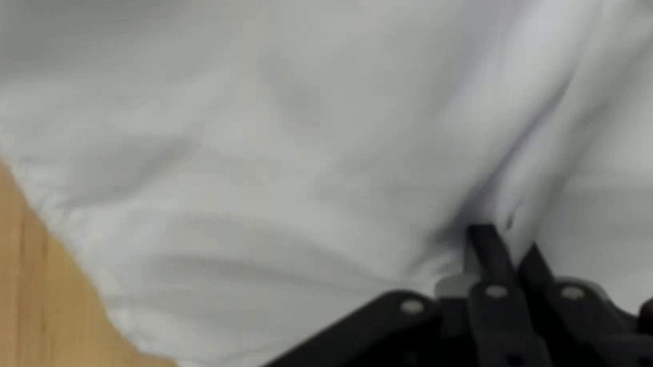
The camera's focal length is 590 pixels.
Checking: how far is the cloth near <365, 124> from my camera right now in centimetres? 16.3 cm
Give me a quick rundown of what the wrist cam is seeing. A white piece of fabric fills most of the view, with some light wood-look surface showing at the left. Black gripper fingers come in from the bottom right, right where the fabric bunches into a fold.
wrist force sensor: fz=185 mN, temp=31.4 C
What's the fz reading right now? The fz reading is 185 mN.
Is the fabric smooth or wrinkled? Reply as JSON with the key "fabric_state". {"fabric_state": "wrinkled"}
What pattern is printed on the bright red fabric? The fabric is white, and no print is visible.
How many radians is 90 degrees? 90 degrees is pi/2 radians, about 1.571.
